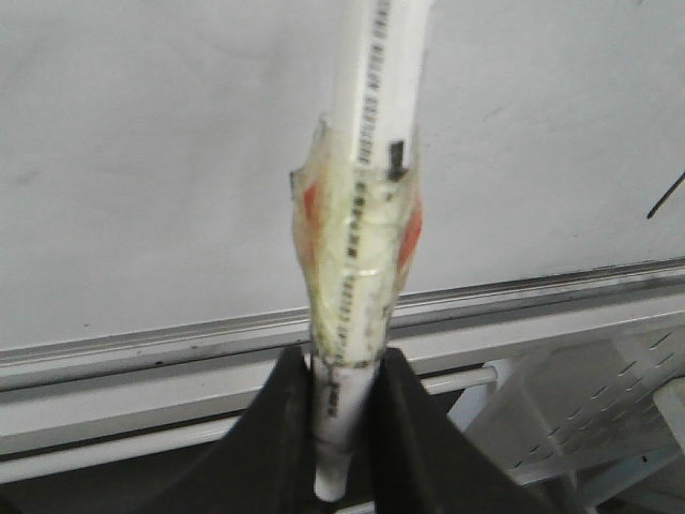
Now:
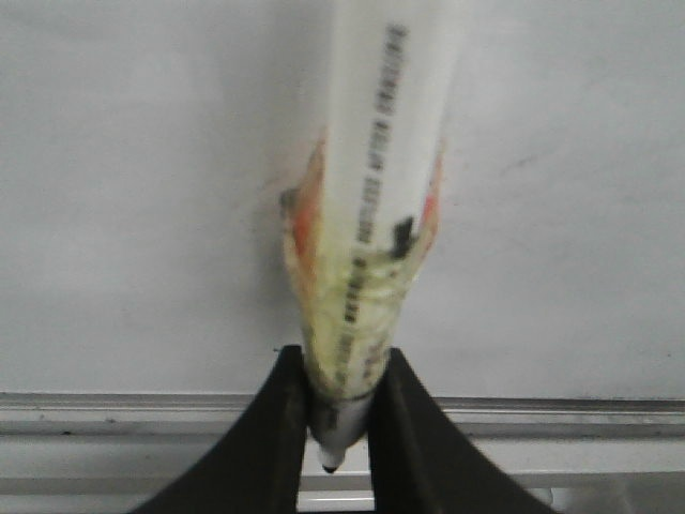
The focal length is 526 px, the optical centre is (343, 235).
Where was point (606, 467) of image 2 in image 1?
[536, 335]
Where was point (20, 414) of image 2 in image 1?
[122, 353]
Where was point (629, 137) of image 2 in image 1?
[553, 92]
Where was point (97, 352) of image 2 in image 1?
[197, 287]
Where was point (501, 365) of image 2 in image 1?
[471, 259]
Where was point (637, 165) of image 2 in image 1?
[557, 108]
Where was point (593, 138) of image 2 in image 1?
[533, 95]
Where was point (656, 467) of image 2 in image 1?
[570, 329]
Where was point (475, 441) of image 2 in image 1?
[448, 328]
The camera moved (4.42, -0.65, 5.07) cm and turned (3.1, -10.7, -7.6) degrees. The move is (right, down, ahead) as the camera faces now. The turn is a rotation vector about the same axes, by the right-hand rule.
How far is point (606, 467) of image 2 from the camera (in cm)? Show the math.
Same point in image 1: (536, 335)
Lens distortion: small
With the camera's turn undone = (536, 335) rotated by (-3.1, 10.7, 7.6) degrees = (641, 410)
Disparity in y = 410 - 467 = -57 px
Pixels from centre = 410 - 235 = 175 px
Depth = (focal length * move down - pixels from centre * move ahead) / disparity = (526 * (-0.65) - 175 * 5.07) / (-57) = (-341.9 - 887.25) / (-57) = -1229.15 / (-57) = 21.6 cm
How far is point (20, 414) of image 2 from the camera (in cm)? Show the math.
Same point in image 1: (122, 353)
Lens distortion: small
With the camera's turn undone = (122, 353) rotated by (-3.1, 10.7, 7.6) degrees = (214, 353)
Disparity in x = 214 - 20 = 194 px
Pixels from centre = 214 - 343 = -129 px
Depth = (focal length * move right - pixels from centre * move ahead) / disparity = (526 * 4.42 - (-129) * 5.07) / 194 = (2324.92 - (-654.03)) / 194 = 2978.95 / 194 = 15.4 cm
